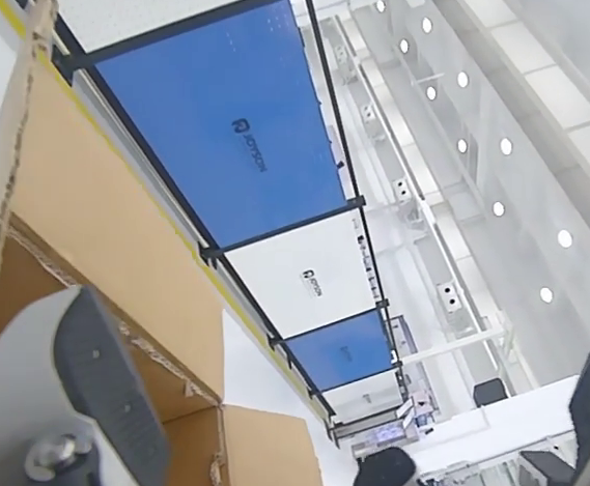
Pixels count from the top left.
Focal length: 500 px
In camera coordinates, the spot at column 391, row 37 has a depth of 443.2 inches.
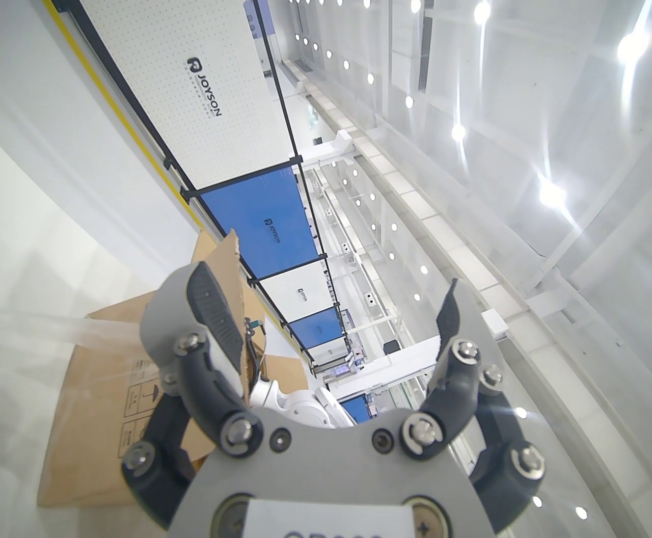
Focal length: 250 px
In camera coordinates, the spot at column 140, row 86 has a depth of 64.8 inches.
